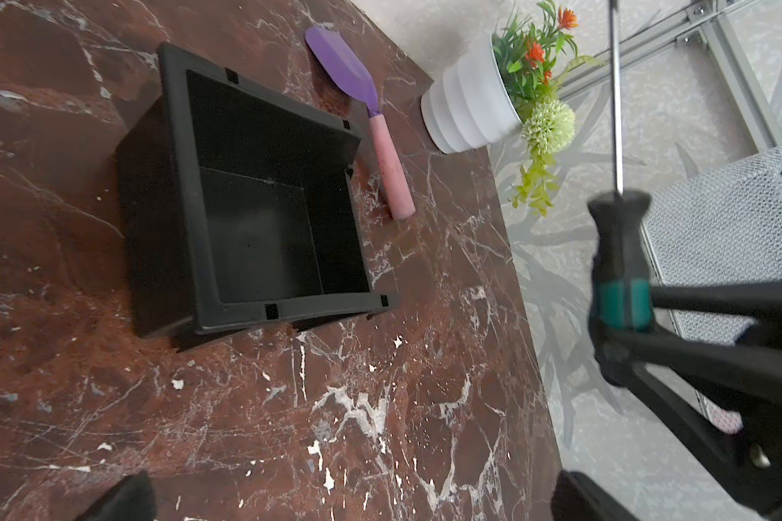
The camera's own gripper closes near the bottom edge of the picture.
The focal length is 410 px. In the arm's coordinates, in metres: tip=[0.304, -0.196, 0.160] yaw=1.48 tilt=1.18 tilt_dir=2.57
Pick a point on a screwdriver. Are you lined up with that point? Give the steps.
Screwdriver: at (618, 208)
Going straight down, the gripper lands at: (92, 503)
Gap right in the image ≈ 0.092 m
Gap up in the image ≈ 0.096 m
Image right, in the arm's axes = (cos(yaw), sin(yaw)) = (cos(1.48), sin(1.48)) = (0.091, 0.996)
Image up, in the arm's axes = (-sin(yaw), cos(yaw)) = (-0.996, 0.091)
Move = gap right × image right + gap up × image up = 0.092 × (0.091, 0.996) + 0.096 × (-0.996, 0.091) = (-0.087, 0.100) m
New position = tip + move = (0.304, -0.196) + (-0.087, 0.100) = (0.217, -0.096) m
Length of the move = √((-0.087)² + 0.100²) = 0.133 m
Lined up (within 0.02 m)? 0.133 ≥ 0.02, so no
